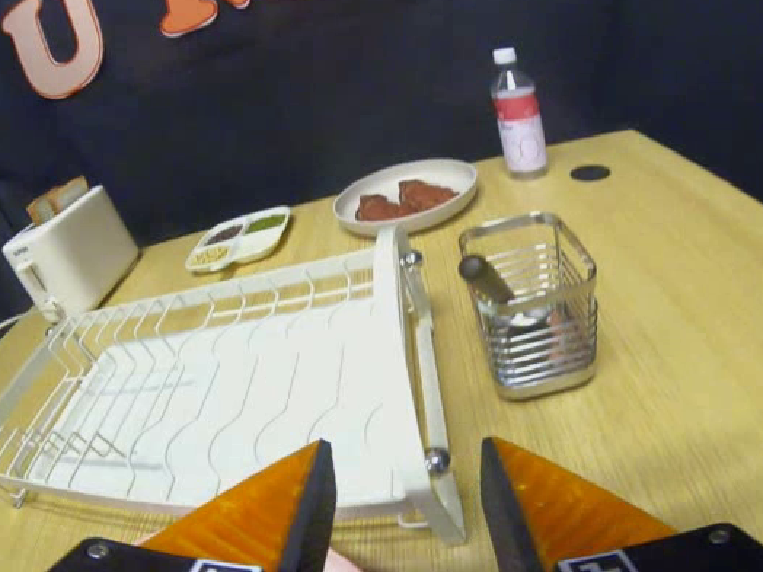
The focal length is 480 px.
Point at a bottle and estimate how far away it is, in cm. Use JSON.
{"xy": [516, 90], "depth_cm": 55.2}
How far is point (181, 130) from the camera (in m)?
0.757
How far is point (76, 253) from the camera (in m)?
0.554
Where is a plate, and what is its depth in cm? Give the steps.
Pixel: (437, 171)
Edge pixels: (337, 215), (476, 181)
Span in the image = sqrt((476 - 337)^2 + (215 - 181)^2) = 143 px
Physical span ≈ 19.1 cm
Distance from the camera = focal length * physical span / span in the image = 480 * 19.1 / 143 = 64.1 cm
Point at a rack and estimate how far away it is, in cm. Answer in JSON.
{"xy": [179, 384], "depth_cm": 37.7}
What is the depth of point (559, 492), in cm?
10.0
